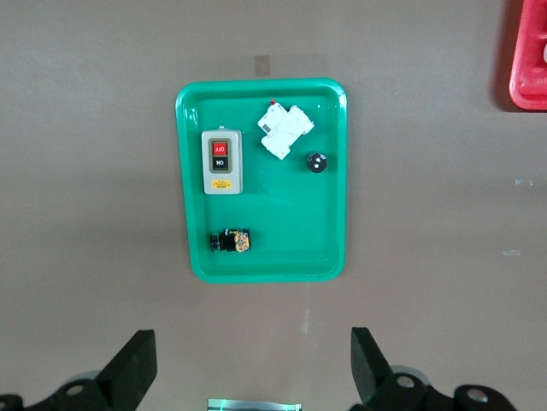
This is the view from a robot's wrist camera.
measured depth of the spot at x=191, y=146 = 526 mm.
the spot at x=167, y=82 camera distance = 524 mm.
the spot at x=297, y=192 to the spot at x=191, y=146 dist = 188 mm.
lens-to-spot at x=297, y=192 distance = 563 mm.
